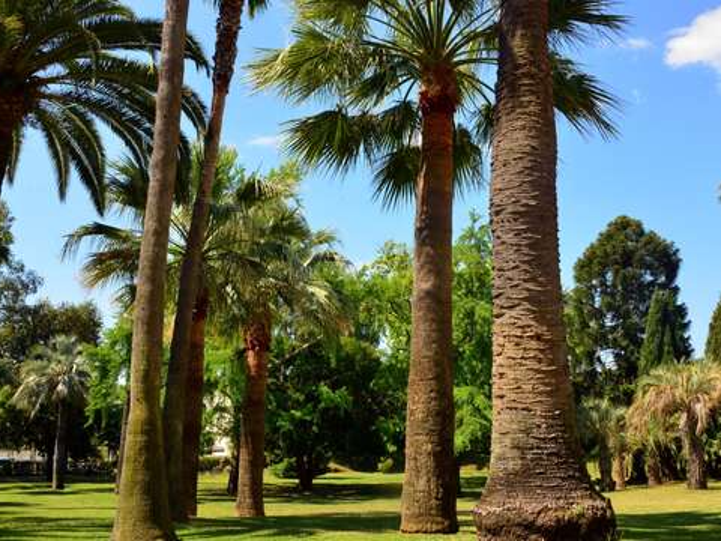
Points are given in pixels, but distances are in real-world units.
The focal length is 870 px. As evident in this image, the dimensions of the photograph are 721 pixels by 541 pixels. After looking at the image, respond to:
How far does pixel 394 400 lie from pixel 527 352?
1269 inches

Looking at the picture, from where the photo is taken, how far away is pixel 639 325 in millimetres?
59344

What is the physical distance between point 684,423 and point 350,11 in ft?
105

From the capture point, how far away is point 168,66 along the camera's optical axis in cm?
1185

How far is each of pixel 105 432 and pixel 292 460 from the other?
14814mm

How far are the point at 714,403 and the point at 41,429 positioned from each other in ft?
133

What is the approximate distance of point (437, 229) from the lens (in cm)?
1342

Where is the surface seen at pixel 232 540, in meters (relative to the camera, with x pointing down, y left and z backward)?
(4.09, 1.95, -13.18)

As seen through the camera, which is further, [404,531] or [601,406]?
[601,406]

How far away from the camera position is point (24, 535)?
14.2 metres

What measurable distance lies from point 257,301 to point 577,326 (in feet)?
123

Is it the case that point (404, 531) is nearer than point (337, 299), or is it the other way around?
point (404, 531)

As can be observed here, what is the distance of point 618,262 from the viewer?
60.8 meters

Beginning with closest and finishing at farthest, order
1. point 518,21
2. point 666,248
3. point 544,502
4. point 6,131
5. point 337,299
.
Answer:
1. point 544,502
2. point 518,21
3. point 6,131
4. point 337,299
5. point 666,248

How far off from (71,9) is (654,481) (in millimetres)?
37729

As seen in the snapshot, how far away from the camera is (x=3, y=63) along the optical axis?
16.6 meters

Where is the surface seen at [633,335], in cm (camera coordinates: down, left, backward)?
(448, -1867, -5947)

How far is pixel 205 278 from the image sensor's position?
20.9m

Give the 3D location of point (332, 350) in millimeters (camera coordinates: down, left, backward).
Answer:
(3089, 1068, -33375)

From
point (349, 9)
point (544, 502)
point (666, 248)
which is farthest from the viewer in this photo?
point (666, 248)

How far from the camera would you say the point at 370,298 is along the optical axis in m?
38.0

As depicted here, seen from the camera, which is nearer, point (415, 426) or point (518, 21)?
point (518, 21)

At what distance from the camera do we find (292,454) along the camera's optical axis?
127ft
